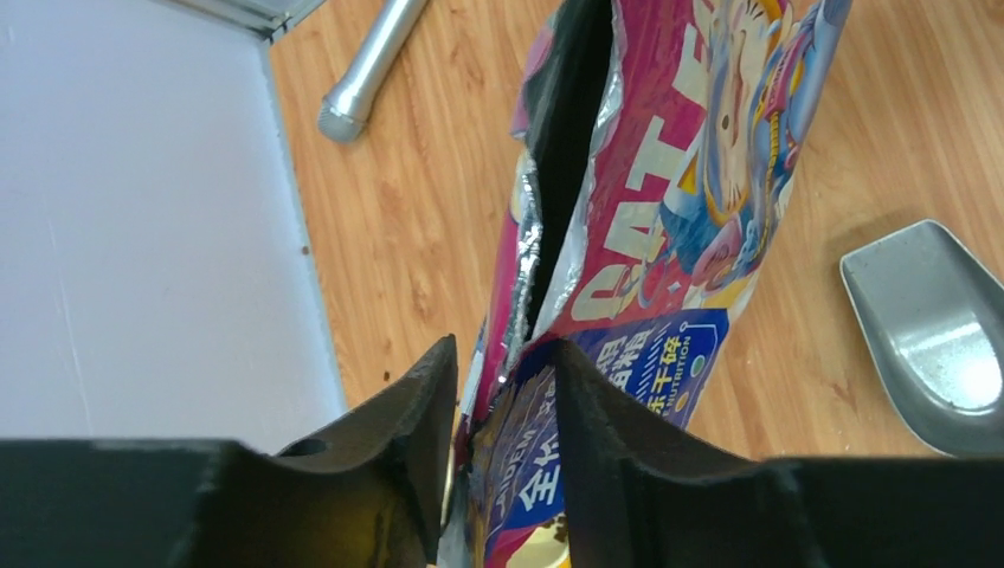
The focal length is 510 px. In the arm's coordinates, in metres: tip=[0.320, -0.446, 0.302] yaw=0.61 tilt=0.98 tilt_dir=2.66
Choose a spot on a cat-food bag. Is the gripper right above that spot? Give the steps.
Cat-food bag: at (674, 83)
Spot straight below the gripper: (716, 296)
Gap right in the image ≈ 0.043 m, ignoring height (the point only appears left of the landing spot because of the viewpoint)
Gap up in the image ≈ 0.071 m
Image right, in the arm's axes = (cos(yaw), sin(yaw)) = (cos(0.61), sin(0.61)) = (0.820, 0.573)
Image up, in the arm's axes = (-sin(yaw), cos(yaw)) = (-0.573, 0.820)
Move = gap right × image right + gap up × image up = 0.043 × (0.820, 0.573) + 0.071 × (-0.573, 0.820) = (-0.005, 0.083) m
New position = tip + move = (0.320, -0.446) + (-0.005, 0.083) = (0.315, -0.363) m
Length of the move = √((-0.005)² + 0.083²) = 0.083 m
Lined up (within 0.02 m)? 0.083 ≥ 0.02, so no
